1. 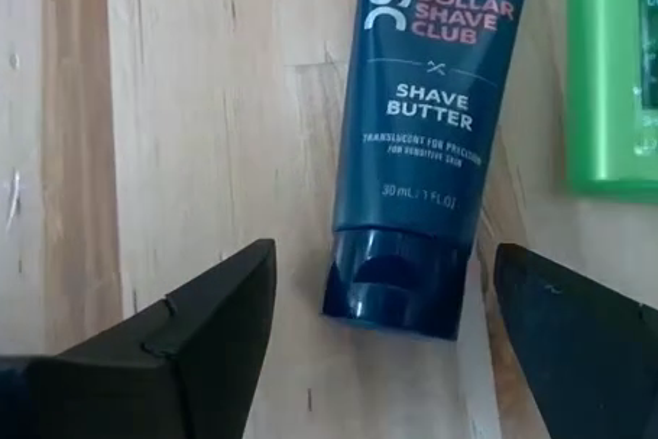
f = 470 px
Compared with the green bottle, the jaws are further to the left in the image.
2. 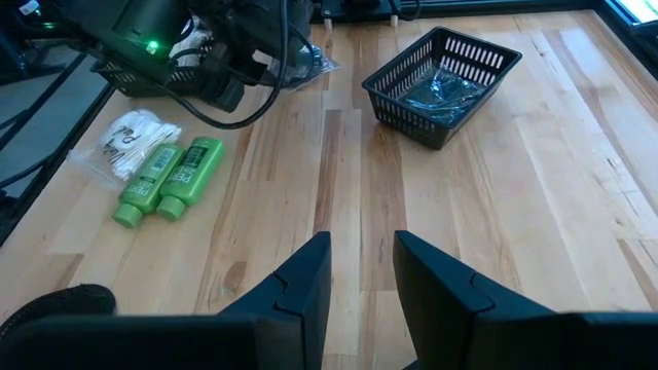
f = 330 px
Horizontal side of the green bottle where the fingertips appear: right
